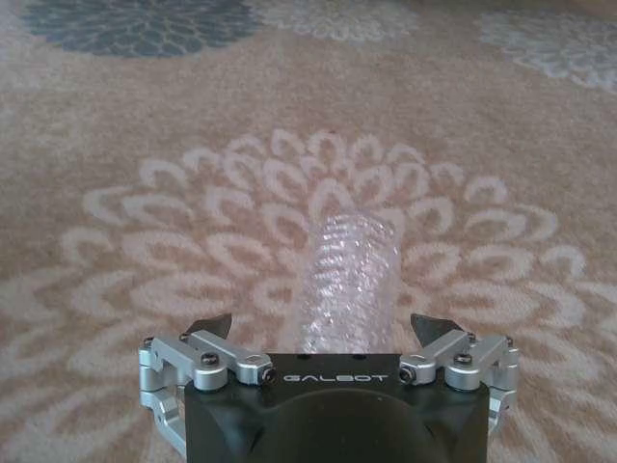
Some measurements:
The distance from the camera to the carpet at (x=146, y=126) is 394 mm.
The z-distance from the camera to the spot at (x=187, y=210) is 312 mm.
The depth of the spot at (x=282, y=138) is 398 mm.
Measured from the camera, the spot at (x=529, y=162) is 405 mm away.
